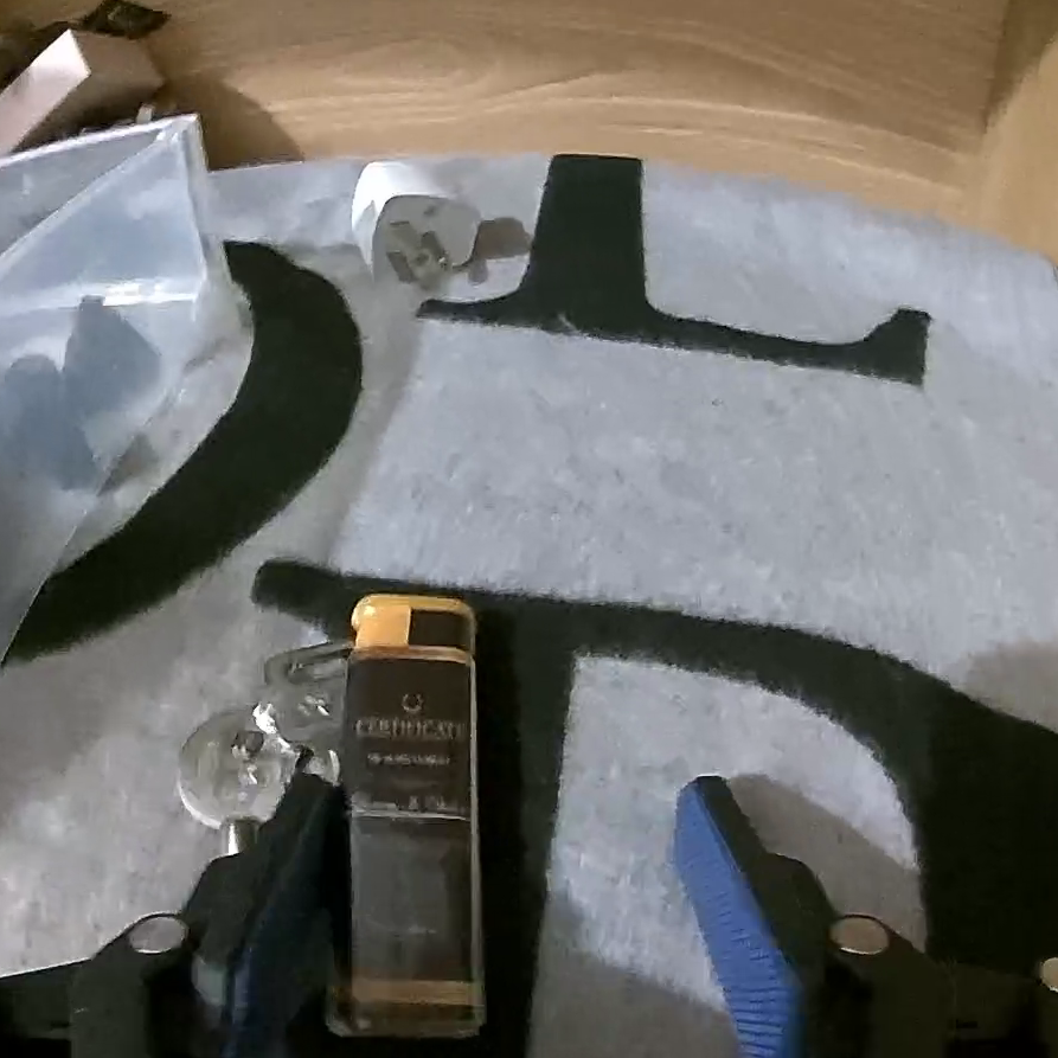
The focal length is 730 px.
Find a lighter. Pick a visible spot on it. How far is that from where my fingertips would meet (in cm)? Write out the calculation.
Where the fingertips would meet: at (511, 816), depth ≈ 12.9 cm
Lighter: at (406, 976), depth ≈ 9.7 cm
Forward = object depth − fingertip depth = 9.7 − 12.9 = -3.2 cm
Right of the fingertips ≈ -1.6 cm
Down from the fingertips ≈ 1.7 cm
Total distance = √(forward² + right² + down²) = √((-3.2)² + (-1.6)² + 1.7²) = 4.0 cm
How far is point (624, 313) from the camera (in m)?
0.217
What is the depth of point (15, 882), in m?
0.113
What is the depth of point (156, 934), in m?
0.072
